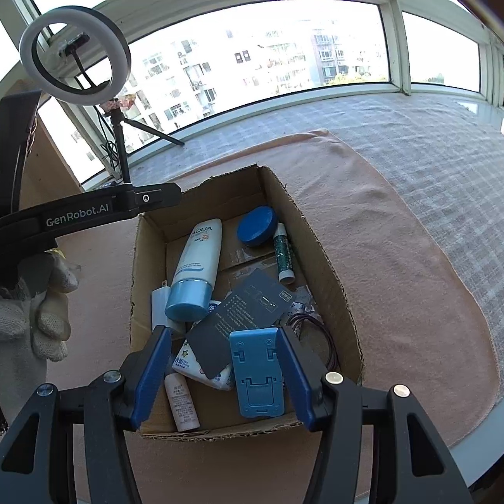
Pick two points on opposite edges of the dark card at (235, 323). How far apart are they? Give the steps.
Real span: about 9.6 cm
Edge pixels: (197, 359), (278, 283)
Span in the image = sqrt((278 - 197)^2 + (359 - 283)^2) = 111 px
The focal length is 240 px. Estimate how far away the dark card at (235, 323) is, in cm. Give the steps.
Distance = focal length * real span / span in the image = 240 * 9.6 / 111 = 20.8 cm
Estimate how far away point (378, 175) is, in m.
0.269
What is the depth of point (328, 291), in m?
0.179
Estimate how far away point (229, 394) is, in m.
0.195
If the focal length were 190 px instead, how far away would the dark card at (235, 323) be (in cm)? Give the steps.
Distance = focal length * real span / span in the image = 190 * 9.6 / 111 = 16.4 cm
